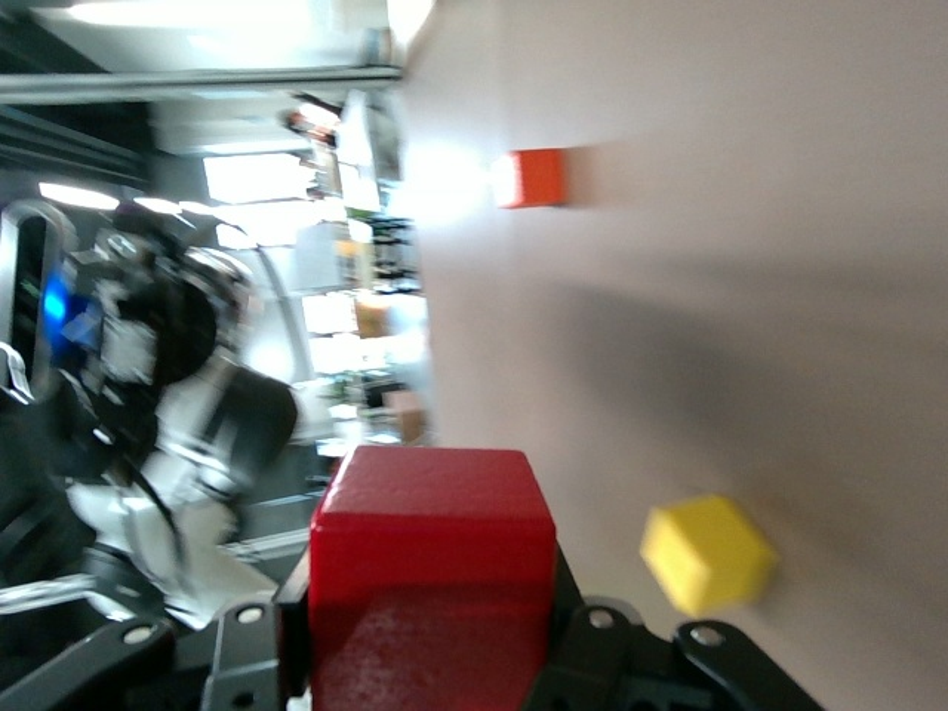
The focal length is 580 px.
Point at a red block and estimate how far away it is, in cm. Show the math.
Position in the image: (433, 541)
Endpoints: (311, 578), (553, 578)
Size in the image = 553 - 311 = 242 px
True size ~ 5.0 cm
Distance = focal length * true size / size in the image = 580 * 5.0 / 242 = 12.0 cm
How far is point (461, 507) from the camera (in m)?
0.122
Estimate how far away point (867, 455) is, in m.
0.261
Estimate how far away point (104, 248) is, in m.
0.318
